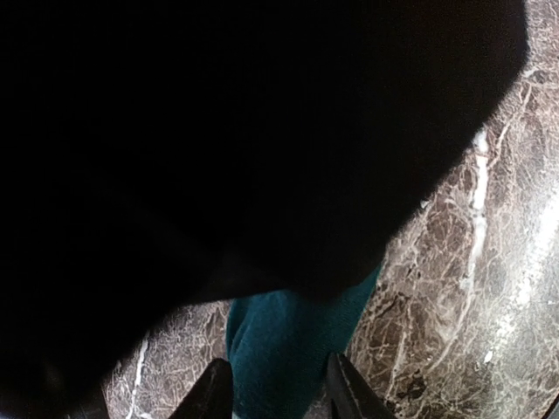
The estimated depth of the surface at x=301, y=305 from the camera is 9.2 centimetres.
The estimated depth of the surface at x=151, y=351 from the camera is 17.2 centimetres.
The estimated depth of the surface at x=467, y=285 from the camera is 10.1 centimetres.
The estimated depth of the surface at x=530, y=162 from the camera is 9.6 centimetres.
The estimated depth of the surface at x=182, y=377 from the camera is 15.5 centimetres.
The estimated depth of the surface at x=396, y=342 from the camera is 10.9 centimetres.
